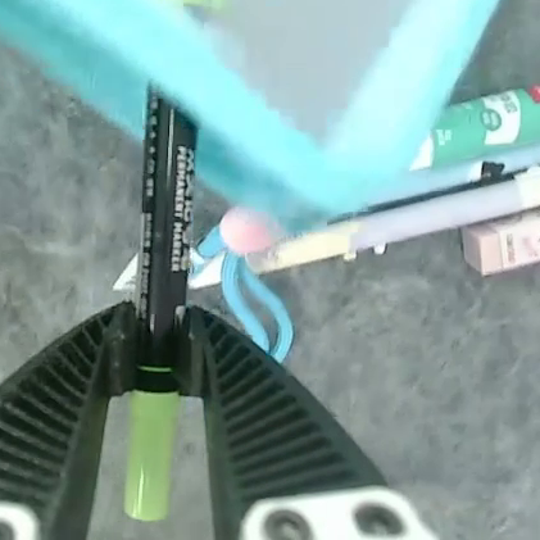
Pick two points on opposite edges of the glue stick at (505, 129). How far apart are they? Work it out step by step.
Real size: about 2.0 cm
Edge pixels: (497, 94), (510, 149)
Apparent size = sqrt((510 - 497)^2 + (149 - 94)^2) = 57 px
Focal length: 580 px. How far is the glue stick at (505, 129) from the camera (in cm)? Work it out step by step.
Distance from the camera = focal length * real size / apparent size = 580 * 2.0 / 57 = 20.4 cm
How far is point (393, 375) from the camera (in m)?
0.247
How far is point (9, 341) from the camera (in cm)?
23.7
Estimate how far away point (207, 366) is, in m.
0.115
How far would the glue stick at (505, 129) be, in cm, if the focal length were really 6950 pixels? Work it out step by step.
Distance from the camera = focal length * real size / apparent size = 6950 * 2.0 / 57 = 243.9 cm
